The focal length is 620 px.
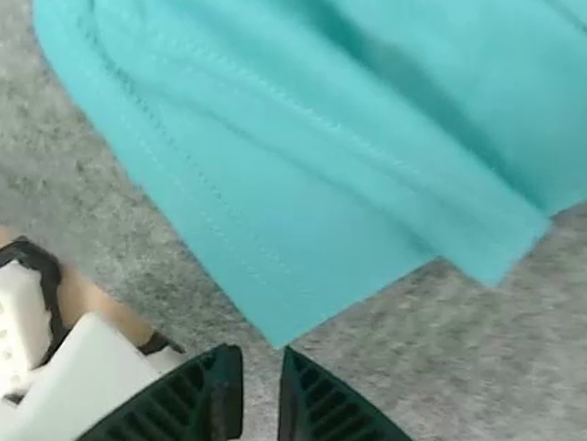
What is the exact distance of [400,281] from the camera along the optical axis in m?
0.179

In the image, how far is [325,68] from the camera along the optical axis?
0.146 meters

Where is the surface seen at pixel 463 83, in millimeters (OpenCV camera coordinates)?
(39, -32, 147)

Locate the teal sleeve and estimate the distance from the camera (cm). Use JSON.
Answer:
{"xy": [382, 113], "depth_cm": 14.9}

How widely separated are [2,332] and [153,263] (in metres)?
0.052

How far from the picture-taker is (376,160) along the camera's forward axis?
0.155 meters

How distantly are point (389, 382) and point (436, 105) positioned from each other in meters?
0.091

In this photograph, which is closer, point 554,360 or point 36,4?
point 36,4

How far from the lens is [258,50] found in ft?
0.486

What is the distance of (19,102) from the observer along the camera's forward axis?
171mm

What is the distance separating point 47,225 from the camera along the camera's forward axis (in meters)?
0.187

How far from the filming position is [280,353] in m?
0.194

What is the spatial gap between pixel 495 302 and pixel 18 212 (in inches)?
5.63

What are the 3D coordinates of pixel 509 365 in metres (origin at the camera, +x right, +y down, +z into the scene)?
(0.065, 0.044, 0.187)

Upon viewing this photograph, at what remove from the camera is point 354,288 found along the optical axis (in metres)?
0.178

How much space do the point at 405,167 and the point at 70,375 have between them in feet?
0.321

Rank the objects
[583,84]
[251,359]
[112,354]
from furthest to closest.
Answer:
[251,359] > [112,354] > [583,84]

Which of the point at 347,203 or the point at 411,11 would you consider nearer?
the point at 411,11
